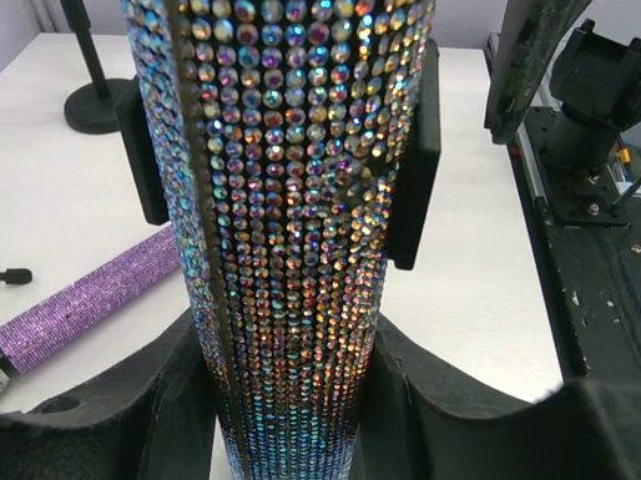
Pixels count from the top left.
The point at (465, 30) is at a depth of 76.6 centimeters.
The distance between the camera and the point at (262, 435) comes out to 11.4 centimeters.
The point at (178, 408) sits 7.8 centimeters from the camera.
